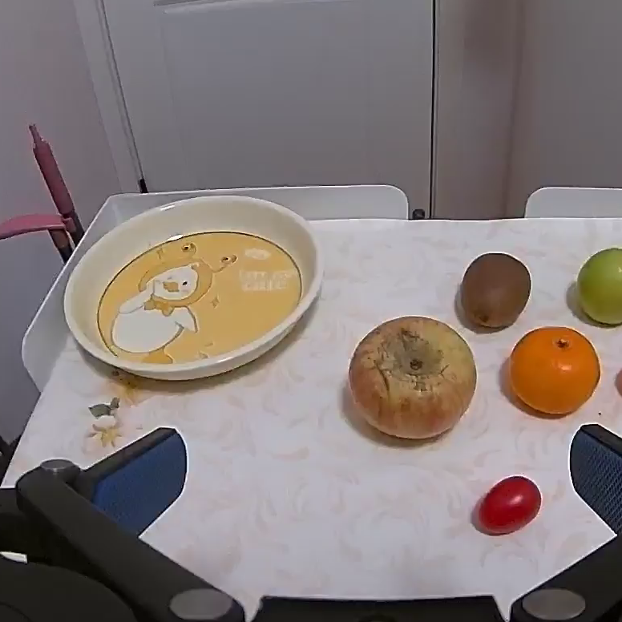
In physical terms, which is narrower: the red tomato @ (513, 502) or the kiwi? red tomato
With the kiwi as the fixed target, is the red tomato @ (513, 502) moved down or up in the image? up
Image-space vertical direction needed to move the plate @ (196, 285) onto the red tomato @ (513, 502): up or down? down
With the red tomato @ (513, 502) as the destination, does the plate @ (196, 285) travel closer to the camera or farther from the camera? closer
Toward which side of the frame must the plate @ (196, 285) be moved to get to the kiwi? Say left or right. right
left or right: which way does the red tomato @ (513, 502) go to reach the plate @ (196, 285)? left
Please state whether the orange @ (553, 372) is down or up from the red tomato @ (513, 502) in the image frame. up
